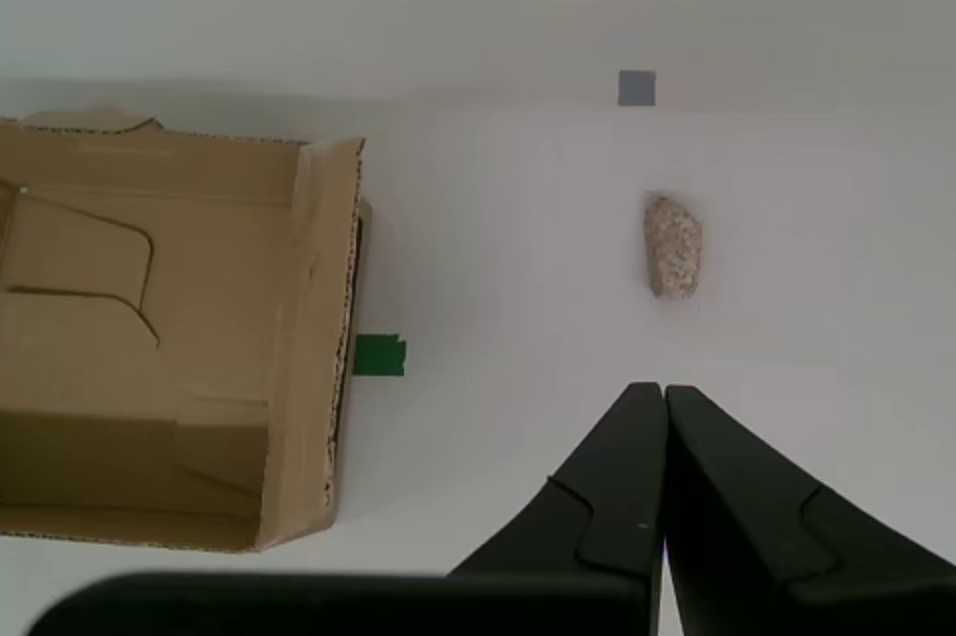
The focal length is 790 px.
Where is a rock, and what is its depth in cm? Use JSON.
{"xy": [675, 233], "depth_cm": 47.3}
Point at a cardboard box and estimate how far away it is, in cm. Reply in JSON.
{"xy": [147, 283], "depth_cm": 48.2}
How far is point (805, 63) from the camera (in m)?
0.529
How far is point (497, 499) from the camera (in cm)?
46.8
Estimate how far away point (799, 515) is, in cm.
6.9
